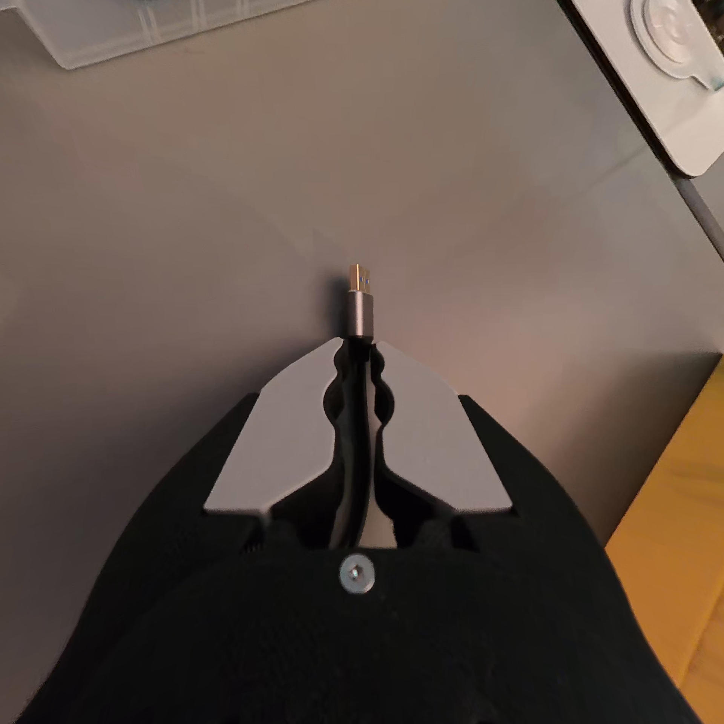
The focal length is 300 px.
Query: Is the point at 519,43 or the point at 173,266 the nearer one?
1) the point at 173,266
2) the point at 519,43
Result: 1
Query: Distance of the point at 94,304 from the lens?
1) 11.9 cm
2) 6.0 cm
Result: 1
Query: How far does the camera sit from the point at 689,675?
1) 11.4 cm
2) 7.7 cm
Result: 1
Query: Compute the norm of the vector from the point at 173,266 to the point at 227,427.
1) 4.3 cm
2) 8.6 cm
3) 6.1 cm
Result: 2
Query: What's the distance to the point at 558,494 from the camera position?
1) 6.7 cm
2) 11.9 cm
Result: 1
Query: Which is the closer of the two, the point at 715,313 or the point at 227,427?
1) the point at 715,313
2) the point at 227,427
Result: 2
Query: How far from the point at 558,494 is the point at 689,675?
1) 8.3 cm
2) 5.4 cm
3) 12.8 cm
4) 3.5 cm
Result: 3
